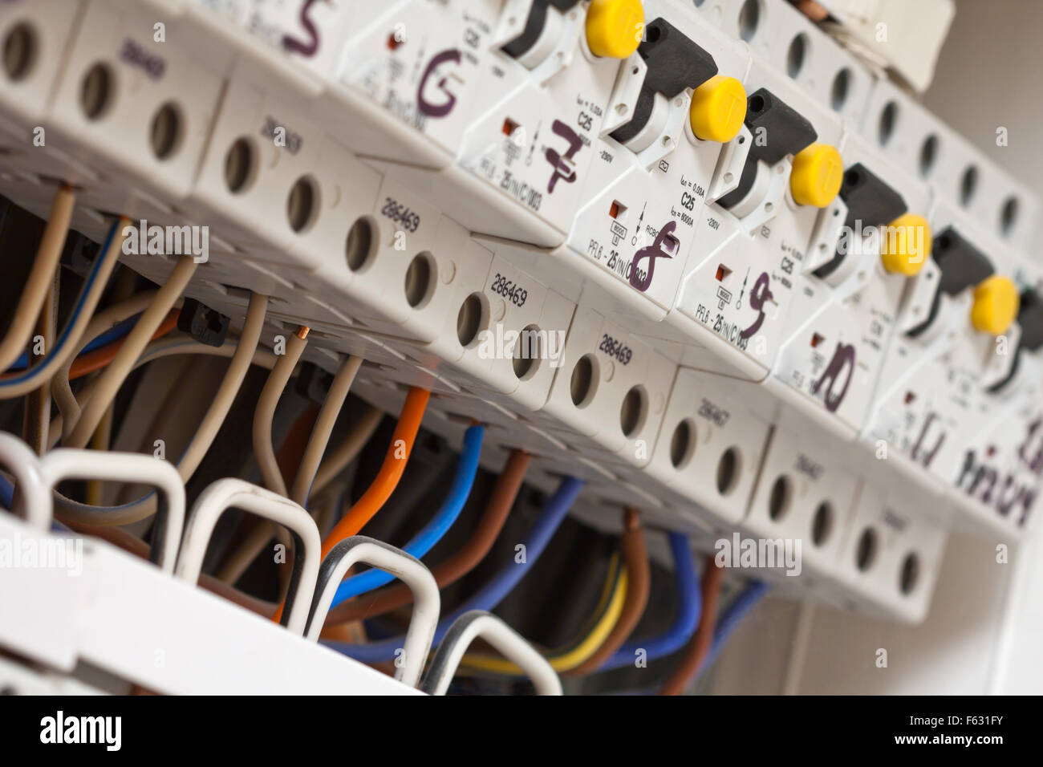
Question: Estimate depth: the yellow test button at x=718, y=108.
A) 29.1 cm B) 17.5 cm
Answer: A)

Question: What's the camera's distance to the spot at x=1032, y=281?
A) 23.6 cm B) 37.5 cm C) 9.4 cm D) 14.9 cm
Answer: B)

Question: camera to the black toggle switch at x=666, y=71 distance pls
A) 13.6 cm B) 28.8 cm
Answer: B)

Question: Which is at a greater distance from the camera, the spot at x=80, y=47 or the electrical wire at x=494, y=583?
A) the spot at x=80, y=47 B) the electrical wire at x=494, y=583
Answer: B)

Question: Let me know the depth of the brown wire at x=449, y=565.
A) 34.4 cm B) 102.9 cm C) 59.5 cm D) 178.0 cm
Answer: A)

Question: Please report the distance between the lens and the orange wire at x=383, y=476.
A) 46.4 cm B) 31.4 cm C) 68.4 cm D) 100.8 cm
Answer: B)

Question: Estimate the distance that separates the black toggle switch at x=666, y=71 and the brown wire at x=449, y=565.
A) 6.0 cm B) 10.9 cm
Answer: B)

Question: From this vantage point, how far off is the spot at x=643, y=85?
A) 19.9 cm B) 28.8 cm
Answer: B)

